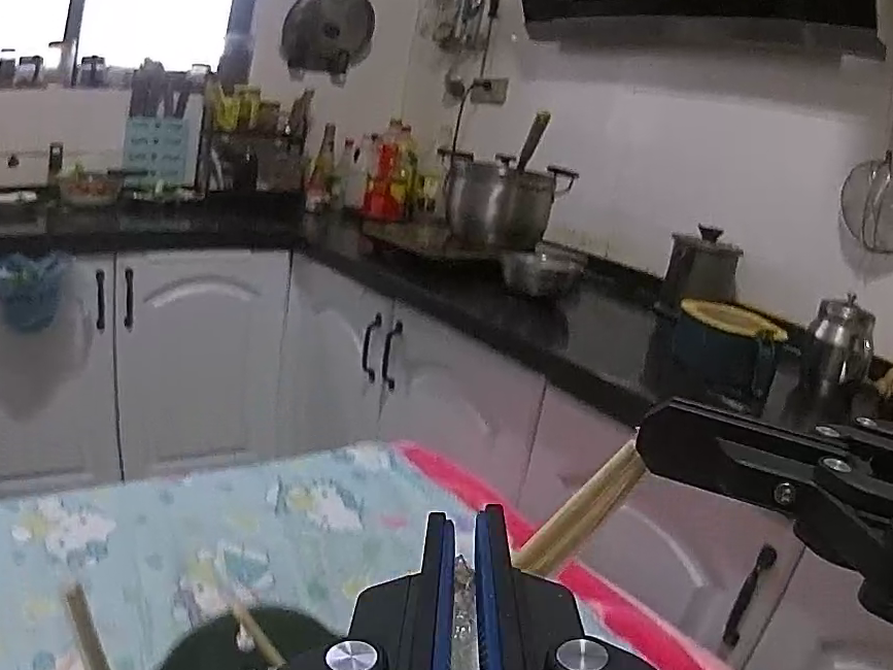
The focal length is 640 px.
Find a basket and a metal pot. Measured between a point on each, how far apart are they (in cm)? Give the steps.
Basket: at (23, 283), depth: about 98.0 cm
Metal pot: at (497, 204), depth: about 121.0 cm
Difference across the image: about 90.7 cm
Depth difference = 121.0 - 98.0 = 23.0 cm
Distance = sqrt(difference across the image^2 + depth difference^2) = sqrt(90.7^2 + 23.0^2) = 93.6 cm
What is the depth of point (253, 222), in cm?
143.3
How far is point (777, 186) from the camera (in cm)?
104.3
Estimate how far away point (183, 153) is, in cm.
162.4
